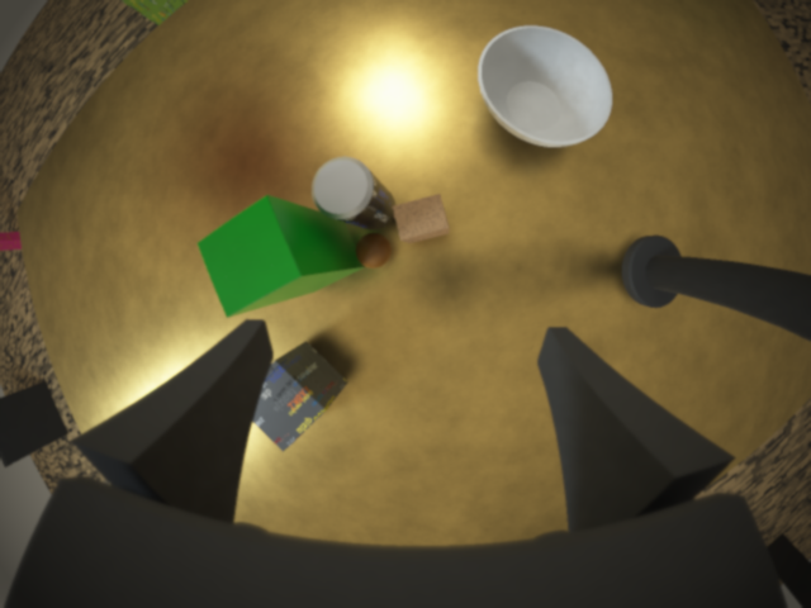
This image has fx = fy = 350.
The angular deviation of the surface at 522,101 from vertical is 90°.
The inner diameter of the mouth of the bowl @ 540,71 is 14.1 cm.
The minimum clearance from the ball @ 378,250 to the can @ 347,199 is 0.4 cm.
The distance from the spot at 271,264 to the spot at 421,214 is 14.9 cm.
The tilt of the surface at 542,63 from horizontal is 53°.
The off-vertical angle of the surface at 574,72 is 30°.
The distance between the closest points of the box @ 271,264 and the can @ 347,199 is 1.2 cm.
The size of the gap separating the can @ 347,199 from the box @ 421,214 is 0.8 cm.
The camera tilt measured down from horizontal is 80°.
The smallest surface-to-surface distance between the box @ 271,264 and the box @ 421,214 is 5.9 cm.
